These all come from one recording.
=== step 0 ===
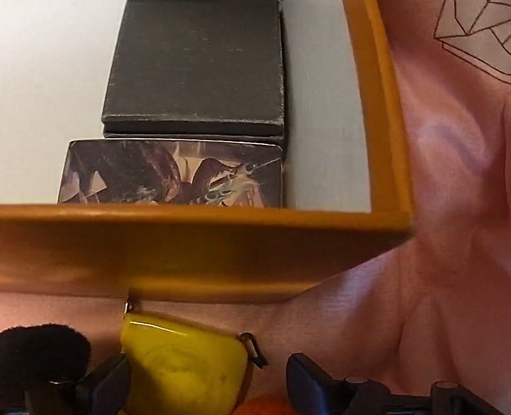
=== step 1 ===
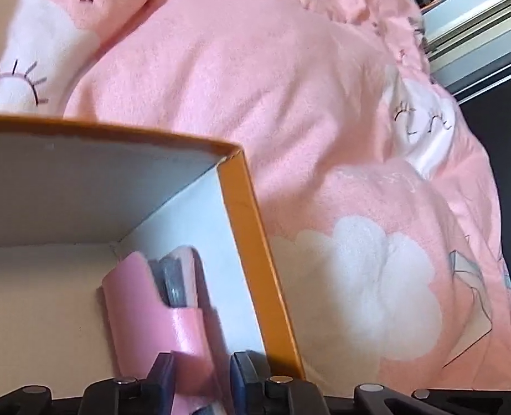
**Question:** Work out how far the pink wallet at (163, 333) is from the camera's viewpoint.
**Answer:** 14.6cm

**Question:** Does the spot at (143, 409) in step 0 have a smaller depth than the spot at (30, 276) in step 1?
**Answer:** yep

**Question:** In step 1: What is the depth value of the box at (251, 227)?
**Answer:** 15.2cm

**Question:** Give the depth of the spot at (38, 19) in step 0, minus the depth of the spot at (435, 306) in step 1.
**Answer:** -4.6cm

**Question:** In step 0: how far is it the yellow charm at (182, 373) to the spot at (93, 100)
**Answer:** 12.6cm

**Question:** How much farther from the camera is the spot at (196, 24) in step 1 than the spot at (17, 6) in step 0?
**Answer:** 6.4cm

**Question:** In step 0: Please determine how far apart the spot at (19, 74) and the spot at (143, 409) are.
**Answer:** 16.9cm

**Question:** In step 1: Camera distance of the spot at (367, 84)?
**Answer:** 35.4cm

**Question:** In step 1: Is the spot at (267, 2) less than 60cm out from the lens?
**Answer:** yep

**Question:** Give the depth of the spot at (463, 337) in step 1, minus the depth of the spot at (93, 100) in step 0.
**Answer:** 7.7cm

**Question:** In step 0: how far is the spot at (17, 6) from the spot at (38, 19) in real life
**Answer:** 2.3cm

